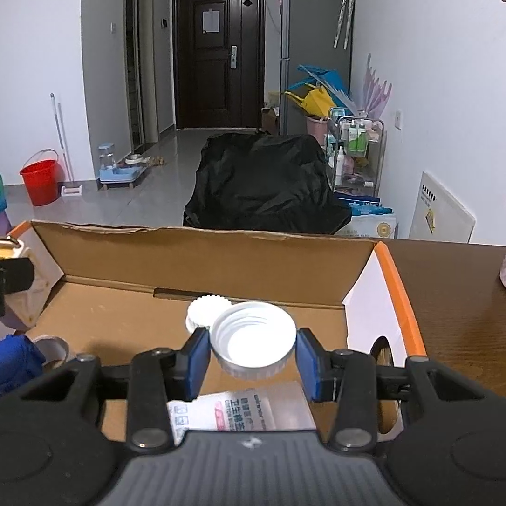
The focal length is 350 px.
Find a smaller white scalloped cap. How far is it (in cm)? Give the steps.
Position in the image: (200, 311)
Opposite edges: (186, 329), (219, 295)
Size in pixels = √((219 - 186)² + (329 - 295)²) = 47 px
Physical size ≈ 3.9 cm
Distance from the camera = focal length × physical size / size in pixels = 350 × 3.9 / 47 = 29.0 cm
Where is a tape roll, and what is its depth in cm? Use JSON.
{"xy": [54, 346], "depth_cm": 22.1}
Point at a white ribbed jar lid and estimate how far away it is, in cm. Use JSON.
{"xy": [253, 339], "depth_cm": 14.4}
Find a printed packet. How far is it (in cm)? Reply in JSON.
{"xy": [247, 407], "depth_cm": 16.6}
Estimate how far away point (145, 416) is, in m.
0.063
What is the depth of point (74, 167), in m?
2.453
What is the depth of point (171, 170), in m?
2.934
